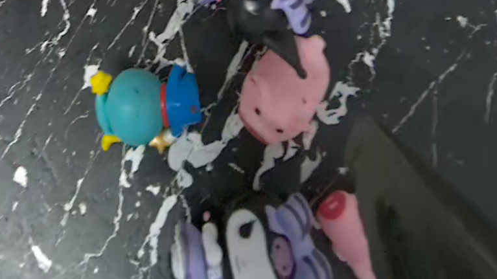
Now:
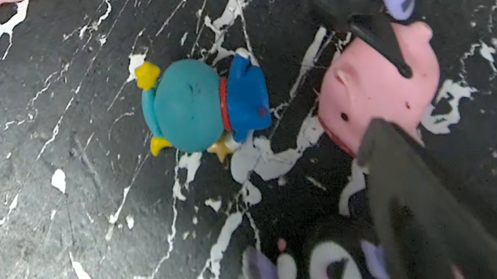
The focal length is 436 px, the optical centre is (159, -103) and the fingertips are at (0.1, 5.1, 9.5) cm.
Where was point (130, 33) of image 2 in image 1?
[86, 47]
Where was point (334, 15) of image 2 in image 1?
[251, 31]
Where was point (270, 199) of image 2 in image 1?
[200, 182]
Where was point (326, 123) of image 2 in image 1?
[244, 119]
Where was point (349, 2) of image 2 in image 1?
[263, 20]
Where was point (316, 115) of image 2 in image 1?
[237, 112]
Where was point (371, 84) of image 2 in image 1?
[279, 85]
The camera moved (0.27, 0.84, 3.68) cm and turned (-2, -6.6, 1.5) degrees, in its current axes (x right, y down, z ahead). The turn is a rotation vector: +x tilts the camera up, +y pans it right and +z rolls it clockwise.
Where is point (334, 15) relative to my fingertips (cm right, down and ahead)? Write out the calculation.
In image 1: (251, 31)
Lens distortion: small
Without the rotation = (251, 31) rotated by (2, 6.6, -1.5) degrees = (307, 15)
Parallax in x = 307 - 334 = -27 px
Pixels from centre = 307 - 159 = 148 px
Depth = (focal length * move right - pixels from centre * move ahead) / parallax = (436 * 0.27 - 148 * 3.68) / (-27) = (117.72 - 544.64) / (-27) = -426.92 / (-27) = 15.8 cm
Right of the camera ≈ 6.4 cm
Down from the camera ≈ 4.0 cm
Offset = (right, down, depth) - fingertips = (6.4, 4.0, 15.8) - (0.1, 5.1, 9.5) = (6.3, -1.1, 6.3) cm
Between the fingers? no
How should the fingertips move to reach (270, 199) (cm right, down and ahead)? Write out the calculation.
In image 1: (200, 182)
Lens distortion: small, but non-square pixels can throw off triangulation
Estimated depth ≈ 16.3 cm
Right of the camera ≈ 4.2 cm
Down from the camera ≈ 10.5 cm
Offset = (right, down, depth) - fingertips = (4.2, 10.5, 16.3) - (0.1, 5.1, 9.5) = (4.1, 5.4, 6.8) cm
Between the fingers? no
